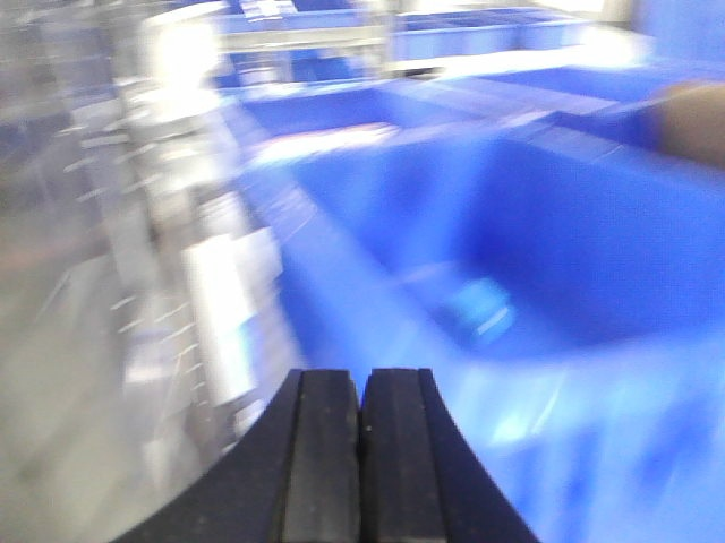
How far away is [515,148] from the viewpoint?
61.6cm

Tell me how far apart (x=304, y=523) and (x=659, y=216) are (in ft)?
1.560

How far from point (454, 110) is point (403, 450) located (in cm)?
78.9

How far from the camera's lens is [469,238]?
2.109 ft

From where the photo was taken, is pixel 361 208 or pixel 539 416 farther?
pixel 361 208

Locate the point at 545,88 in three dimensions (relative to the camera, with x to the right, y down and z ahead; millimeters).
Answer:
(381, -307, 1094)

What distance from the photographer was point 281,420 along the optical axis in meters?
0.092

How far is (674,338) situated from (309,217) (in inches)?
12.86

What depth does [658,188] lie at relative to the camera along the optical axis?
46.2 cm

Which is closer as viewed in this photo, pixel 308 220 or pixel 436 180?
pixel 308 220

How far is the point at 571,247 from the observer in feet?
1.863

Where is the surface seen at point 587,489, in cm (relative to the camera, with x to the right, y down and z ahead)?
(10.0, 10.1, 23.7)

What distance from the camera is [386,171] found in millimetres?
580

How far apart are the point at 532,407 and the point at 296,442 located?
14.7 cm

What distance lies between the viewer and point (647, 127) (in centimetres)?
69.8

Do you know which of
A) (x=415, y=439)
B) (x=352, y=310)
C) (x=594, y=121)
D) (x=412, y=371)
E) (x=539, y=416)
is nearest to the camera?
(x=415, y=439)

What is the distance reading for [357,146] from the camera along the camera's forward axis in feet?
1.847

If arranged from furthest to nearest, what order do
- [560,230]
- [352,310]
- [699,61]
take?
[699,61], [560,230], [352,310]

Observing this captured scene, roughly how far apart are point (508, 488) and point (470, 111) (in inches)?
25.02

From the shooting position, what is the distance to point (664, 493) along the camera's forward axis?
25.8 centimetres

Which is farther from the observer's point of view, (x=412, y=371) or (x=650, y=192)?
(x=650, y=192)

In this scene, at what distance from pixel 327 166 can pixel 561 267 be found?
264 mm

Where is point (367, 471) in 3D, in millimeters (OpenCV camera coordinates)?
(3, 33, 82)
